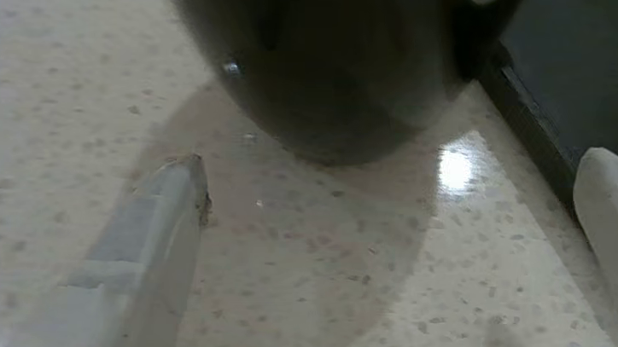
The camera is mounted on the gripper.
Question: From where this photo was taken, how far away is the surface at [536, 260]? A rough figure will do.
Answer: Roughly 17 cm from the viewpoint.

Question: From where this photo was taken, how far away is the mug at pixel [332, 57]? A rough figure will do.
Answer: Roughly 11 cm from the viewpoint.

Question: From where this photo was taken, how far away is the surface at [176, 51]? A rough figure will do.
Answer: Roughly 22 cm from the viewpoint.

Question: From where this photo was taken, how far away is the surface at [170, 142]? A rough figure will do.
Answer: Roughly 20 cm from the viewpoint.

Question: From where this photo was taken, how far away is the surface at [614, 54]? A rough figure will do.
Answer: Roughly 20 cm from the viewpoint.

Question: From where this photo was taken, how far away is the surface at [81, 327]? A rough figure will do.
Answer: Roughly 9 cm from the viewpoint.

